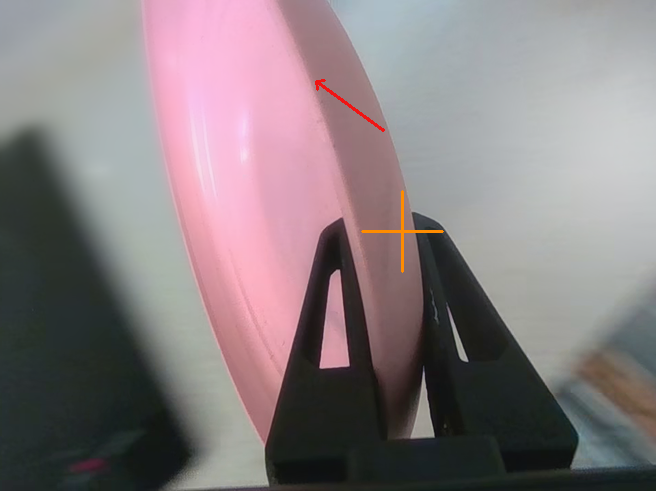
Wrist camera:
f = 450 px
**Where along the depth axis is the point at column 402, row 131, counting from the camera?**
38 cm

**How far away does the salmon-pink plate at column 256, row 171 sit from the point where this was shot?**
21 cm

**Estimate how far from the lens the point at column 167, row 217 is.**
39 cm

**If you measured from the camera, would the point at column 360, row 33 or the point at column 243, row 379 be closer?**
The point at column 243, row 379

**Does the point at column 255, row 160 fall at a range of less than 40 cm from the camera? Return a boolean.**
True

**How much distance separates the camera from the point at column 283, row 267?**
20 cm

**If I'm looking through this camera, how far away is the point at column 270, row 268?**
21 cm

